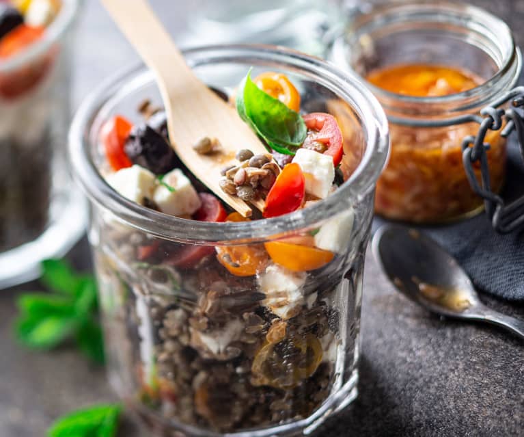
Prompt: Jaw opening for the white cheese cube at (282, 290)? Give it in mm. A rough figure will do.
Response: 14

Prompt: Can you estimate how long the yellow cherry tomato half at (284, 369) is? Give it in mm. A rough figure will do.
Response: 23

